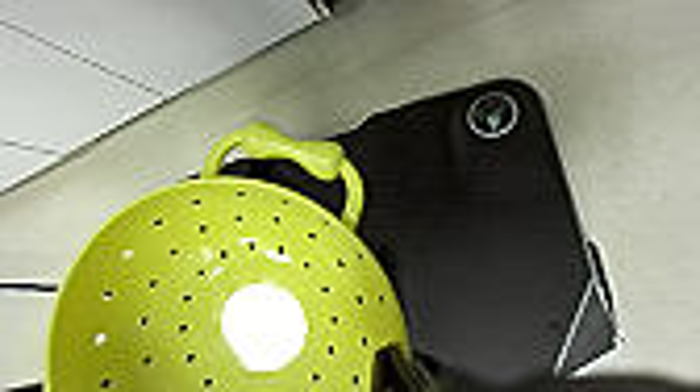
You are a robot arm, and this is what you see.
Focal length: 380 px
**How far from the camera would you say the spot at column 431, row 268 is?
A: 1.011 metres B: 0.420 metres C: 0.652 metres**
B

**What is the depth value of the spot at column 452, row 123?
A: 0.457 metres B: 0.980 metres**
A

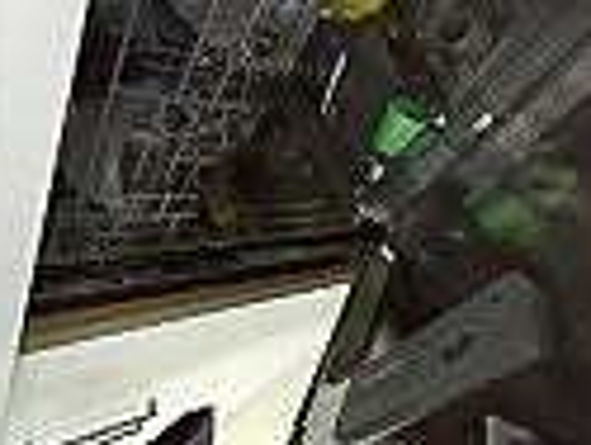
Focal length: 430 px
**How far from the camera would you say the spot at column 11, row 295 is?
A: 0.202 metres B: 0.299 metres C: 0.443 metres D: 0.657 metres**
B

**What is the depth value of the spot at column 366, row 115?
A: 1.787 metres B: 0.808 metres C: 2.656 metres D: 1.202 metres**
B

